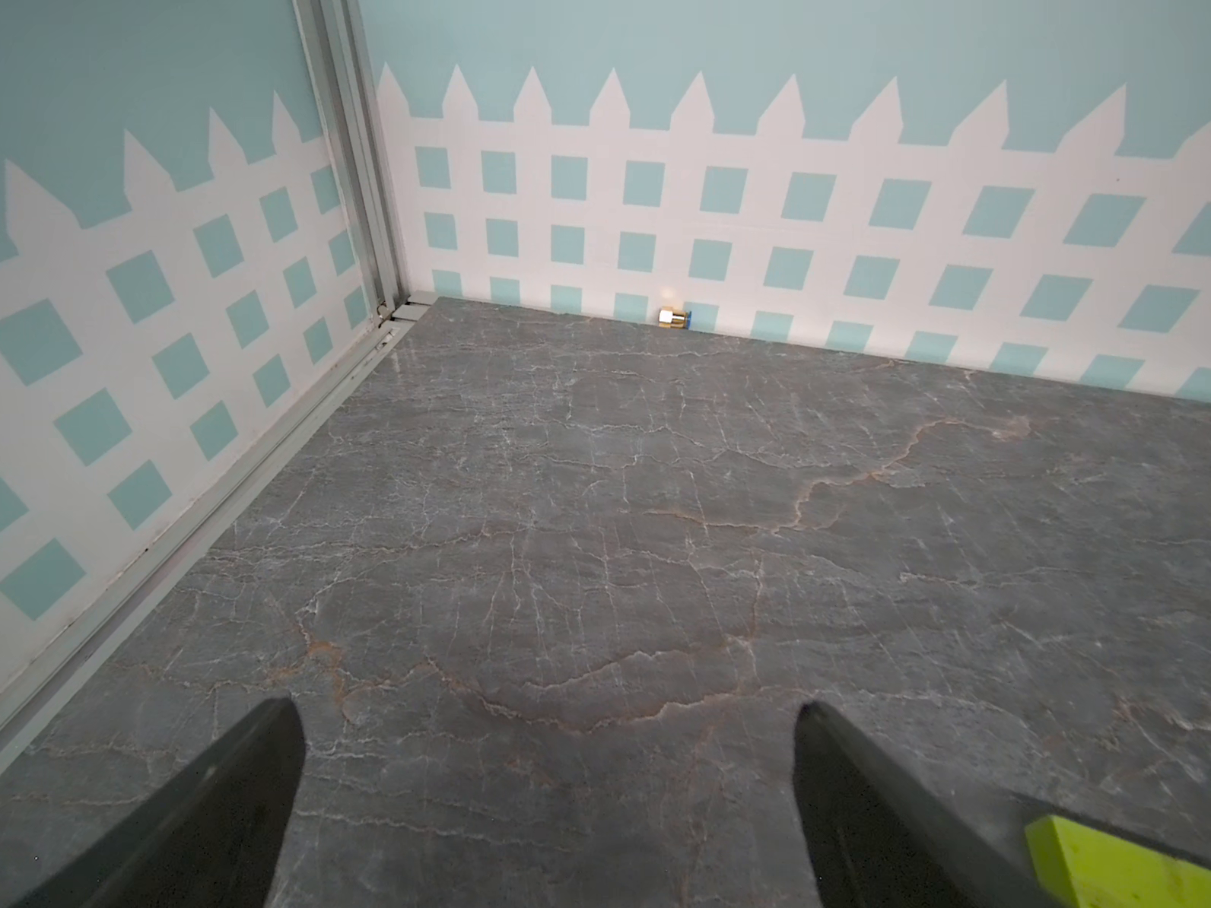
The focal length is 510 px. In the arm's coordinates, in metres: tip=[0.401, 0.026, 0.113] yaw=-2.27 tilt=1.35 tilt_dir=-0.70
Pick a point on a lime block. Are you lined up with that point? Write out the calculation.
Lime block: at (1133, 868)
Spot straight below the gripper: (543, 885)
Offset right in the picture ≈ 0.177 m
Offset up in the picture ≈ 0.000 m
Picture right, in the arm's axes = (cos(yaw), sin(yaw)) = (cos(-2.27), sin(-2.27)) = (-0.644, -0.765)
Picture up, in the arm's axes = (-sin(yaw), cos(yaw)) = (0.765, -0.644)
Move = offset right · picture right + offset up · picture up = 0.177 · (-0.644, -0.765) + 0.000 · (0.765, -0.644) = (-0.114, -0.135) m
Target = tip + move = (0.401, 0.026) + (-0.114, -0.135) = (0.287, -0.109) m
Length of the move = √((-0.114)² + (-0.135)²) = 0.177 m
Lined up (within 0.02 m)? 0.177 ≥ 0.02, so no
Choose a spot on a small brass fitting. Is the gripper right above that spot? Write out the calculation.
Small brass fitting: at (668, 317)
Spot straight below the gripper: (543, 885)
Offset right in the picture ≈ 0.110 m
Offset up in the picture ≈ 0.364 m
Picture right, in the arm's axes = (cos(yaw), sin(yaw)) = (cos(-2.27), sin(-2.27)) = (-0.644, -0.765)
Picture up, in the arm's axes = (-sin(yaw), cos(yaw)) = (0.765, -0.644)
Move = offset right · picture right + offset up · picture up = 0.110 · (-0.644, -0.765) + 0.364 · (0.765, -0.644) = (0.208, -0.319) m
Target = tip + move = (0.401, 0.026) + (0.208, -0.319) = (0.609, -0.293) m
Length of the move = √(0.208² + (-0.319)²) = 0.381 m
Lined up (within 0.02 m)? 0.381 ≥ 0.02, so no
